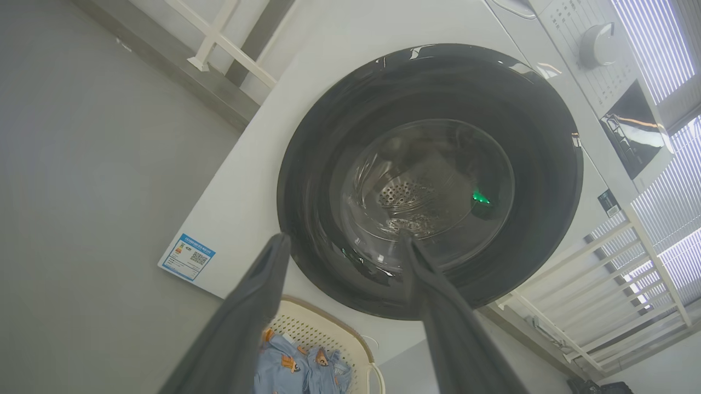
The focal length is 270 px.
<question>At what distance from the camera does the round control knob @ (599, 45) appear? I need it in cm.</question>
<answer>32.4</answer>
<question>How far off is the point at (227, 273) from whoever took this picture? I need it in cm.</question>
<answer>52.2</answer>
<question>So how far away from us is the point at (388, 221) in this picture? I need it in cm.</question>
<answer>51.2</answer>
